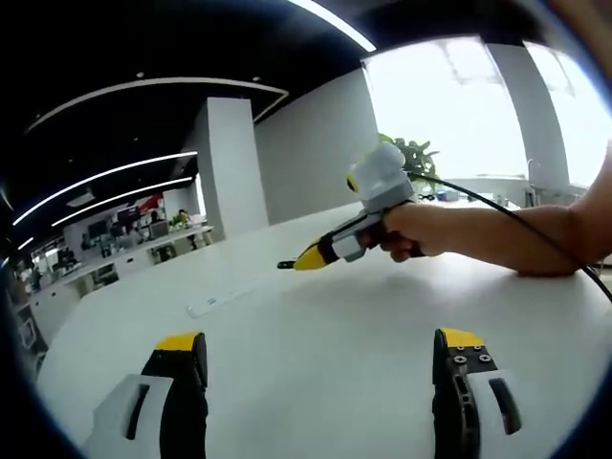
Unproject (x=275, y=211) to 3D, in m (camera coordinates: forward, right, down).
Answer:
(3.602, -0.717, -0.542)

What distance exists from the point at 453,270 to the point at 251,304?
1.013ft

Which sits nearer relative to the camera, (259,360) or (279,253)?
(259,360)

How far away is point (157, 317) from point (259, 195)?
2.618m

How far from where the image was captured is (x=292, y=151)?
9.710ft

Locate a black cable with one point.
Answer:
[517, 218]

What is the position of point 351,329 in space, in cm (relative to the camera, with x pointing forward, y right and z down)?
(19.3, 3.7, 9.0)

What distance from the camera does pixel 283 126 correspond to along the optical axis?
9.545ft

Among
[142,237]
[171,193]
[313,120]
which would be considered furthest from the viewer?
[171,193]

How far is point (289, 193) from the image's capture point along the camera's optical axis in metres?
3.264

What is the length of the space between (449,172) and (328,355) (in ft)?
7.520

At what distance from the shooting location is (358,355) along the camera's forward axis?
0.155 meters

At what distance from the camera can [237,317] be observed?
241 mm

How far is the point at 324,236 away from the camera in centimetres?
26.9

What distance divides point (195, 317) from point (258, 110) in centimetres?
370.4

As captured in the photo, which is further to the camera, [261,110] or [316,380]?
[261,110]

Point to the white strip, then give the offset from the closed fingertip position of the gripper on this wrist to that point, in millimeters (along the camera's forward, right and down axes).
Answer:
(218,301), offset (166, -154, 46)

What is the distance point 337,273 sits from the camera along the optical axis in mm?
337

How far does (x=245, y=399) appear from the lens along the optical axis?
0.118 m

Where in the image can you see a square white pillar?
(232,163)
